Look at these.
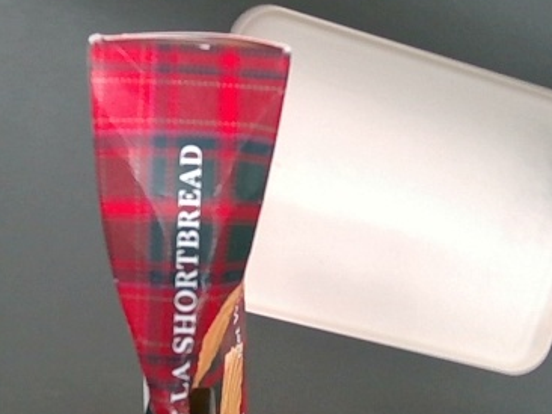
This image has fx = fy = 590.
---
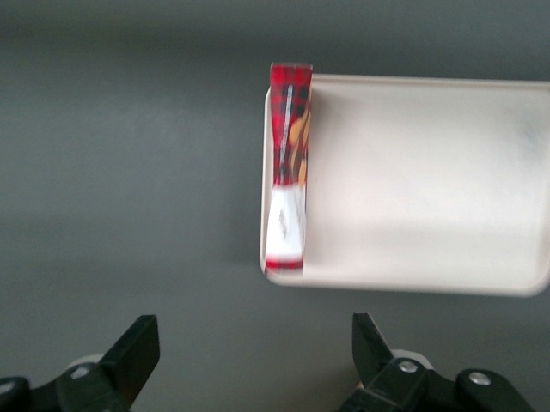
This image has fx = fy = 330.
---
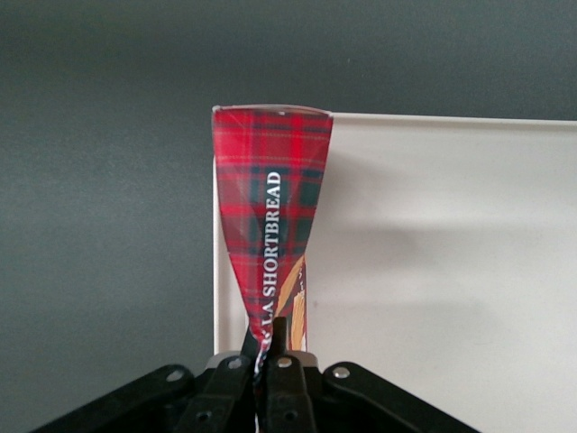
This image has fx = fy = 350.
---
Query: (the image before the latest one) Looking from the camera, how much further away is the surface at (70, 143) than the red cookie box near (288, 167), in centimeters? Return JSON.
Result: {"answer_cm": 10.8}
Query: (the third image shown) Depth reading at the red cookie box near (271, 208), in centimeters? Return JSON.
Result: {"answer_cm": 11.2}
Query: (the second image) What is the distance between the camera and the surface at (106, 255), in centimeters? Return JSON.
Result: {"answer_cm": 45.8}
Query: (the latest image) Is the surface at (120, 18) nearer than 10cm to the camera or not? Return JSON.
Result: {"answer": false}
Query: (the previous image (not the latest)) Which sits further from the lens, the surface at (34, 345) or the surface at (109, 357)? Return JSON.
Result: {"answer": "surface at (34, 345)"}
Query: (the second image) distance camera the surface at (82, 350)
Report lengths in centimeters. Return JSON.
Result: {"answer_cm": 47.9}
